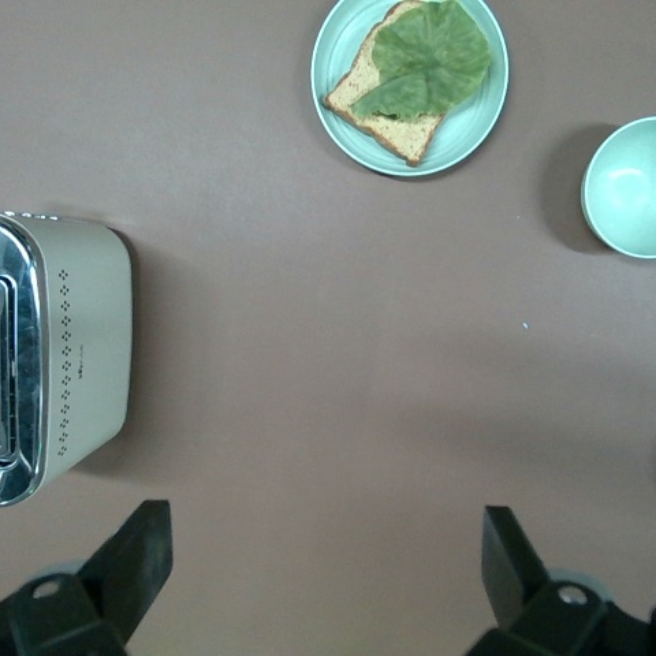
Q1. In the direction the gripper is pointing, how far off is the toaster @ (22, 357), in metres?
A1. About 0.264 metres.

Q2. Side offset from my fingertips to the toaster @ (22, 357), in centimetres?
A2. Left: 26.5 centimetres.

